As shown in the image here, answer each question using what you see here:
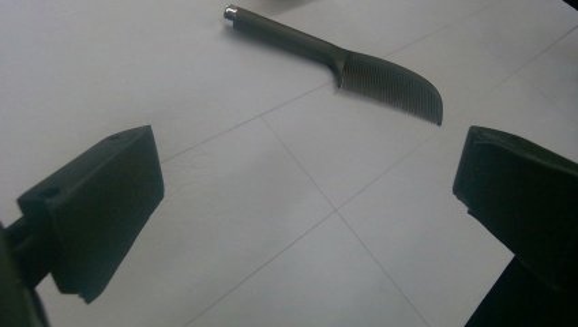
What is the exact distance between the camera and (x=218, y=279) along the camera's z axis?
0.171m

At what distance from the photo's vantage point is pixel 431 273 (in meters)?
0.204

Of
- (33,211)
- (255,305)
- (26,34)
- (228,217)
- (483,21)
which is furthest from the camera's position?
(483,21)

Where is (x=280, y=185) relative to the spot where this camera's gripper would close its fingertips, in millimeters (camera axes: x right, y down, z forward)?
(-11, 20, 101)

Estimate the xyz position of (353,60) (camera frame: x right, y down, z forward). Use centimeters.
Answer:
(5.9, -9.5, 27.1)

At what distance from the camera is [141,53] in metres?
0.234

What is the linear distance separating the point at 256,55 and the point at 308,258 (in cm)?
17.7

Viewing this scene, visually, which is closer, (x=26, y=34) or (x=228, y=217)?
(x=228, y=217)

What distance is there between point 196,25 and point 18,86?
139 millimetres

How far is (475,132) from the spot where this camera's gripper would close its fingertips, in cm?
5.4

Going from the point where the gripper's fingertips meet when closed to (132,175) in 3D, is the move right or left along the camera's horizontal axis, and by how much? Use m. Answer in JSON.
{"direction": "left", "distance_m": 0.044}

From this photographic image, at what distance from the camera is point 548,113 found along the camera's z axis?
321 mm

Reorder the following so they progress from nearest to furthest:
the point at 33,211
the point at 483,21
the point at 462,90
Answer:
the point at 33,211 → the point at 462,90 → the point at 483,21

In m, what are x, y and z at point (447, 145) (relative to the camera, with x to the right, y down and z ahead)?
(0.142, -0.017, 0.264)

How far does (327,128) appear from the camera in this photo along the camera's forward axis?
242mm

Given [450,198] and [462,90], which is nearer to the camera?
[450,198]

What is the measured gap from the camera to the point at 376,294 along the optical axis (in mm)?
188

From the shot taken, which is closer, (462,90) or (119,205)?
(119,205)

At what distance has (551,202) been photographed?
63mm

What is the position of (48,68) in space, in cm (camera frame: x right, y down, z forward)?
(-17.1, -6.8, 20.9)

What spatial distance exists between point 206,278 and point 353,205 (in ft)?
0.363

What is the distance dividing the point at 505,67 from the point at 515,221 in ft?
1.183

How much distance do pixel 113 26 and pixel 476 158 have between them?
0.902 feet

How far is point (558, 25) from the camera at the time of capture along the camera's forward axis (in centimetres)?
42.3

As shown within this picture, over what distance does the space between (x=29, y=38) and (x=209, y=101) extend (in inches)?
5.41

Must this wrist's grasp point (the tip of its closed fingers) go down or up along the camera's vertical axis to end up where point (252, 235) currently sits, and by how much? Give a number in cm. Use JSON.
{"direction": "down", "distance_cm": 5.0}

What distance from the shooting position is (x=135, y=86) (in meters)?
0.219
